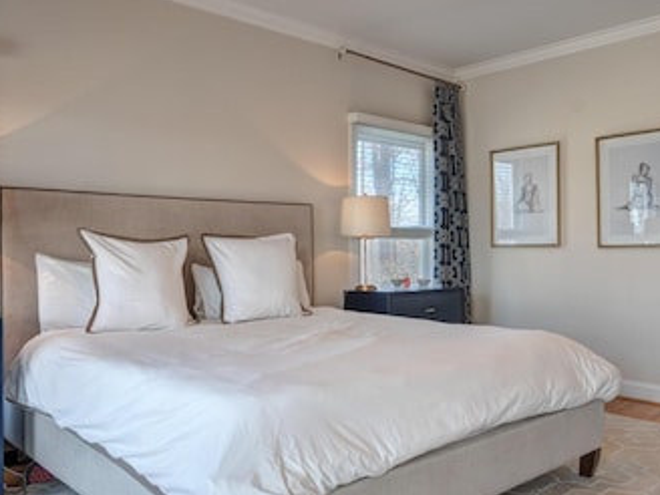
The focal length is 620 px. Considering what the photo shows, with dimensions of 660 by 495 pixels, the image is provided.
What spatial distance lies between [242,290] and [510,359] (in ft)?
5.33

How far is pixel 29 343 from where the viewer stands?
298 cm

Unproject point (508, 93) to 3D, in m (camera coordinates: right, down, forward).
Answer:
(1.54, -1.32, 5.31)

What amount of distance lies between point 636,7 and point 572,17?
41 cm

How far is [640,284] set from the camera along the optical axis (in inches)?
178

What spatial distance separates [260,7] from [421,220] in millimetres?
2200

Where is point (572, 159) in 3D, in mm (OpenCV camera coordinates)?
(1931, -695, 4893)

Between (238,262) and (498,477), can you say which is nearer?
(498,477)

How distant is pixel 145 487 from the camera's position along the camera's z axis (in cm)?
198

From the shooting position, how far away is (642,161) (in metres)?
4.49

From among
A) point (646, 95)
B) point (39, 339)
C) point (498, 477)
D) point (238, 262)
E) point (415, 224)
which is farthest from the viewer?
point (415, 224)

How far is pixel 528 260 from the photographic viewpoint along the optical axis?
5.21 meters

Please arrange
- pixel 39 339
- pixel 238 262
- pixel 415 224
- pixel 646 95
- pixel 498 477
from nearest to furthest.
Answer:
pixel 498 477 → pixel 39 339 → pixel 238 262 → pixel 646 95 → pixel 415 224

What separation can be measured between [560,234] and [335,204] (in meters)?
1.85

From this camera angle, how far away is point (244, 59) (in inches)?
168

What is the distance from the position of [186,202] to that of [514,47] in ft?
9.64

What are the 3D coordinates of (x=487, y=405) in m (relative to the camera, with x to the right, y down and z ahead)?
(0.59, 0.59, 2.31)

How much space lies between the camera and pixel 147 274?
10.6ft

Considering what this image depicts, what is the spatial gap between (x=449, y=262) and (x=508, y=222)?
0.62 metres

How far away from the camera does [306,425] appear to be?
1.79m

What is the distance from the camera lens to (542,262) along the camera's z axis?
511cm

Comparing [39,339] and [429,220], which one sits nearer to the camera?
[39,339]

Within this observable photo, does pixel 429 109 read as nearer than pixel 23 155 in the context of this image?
No
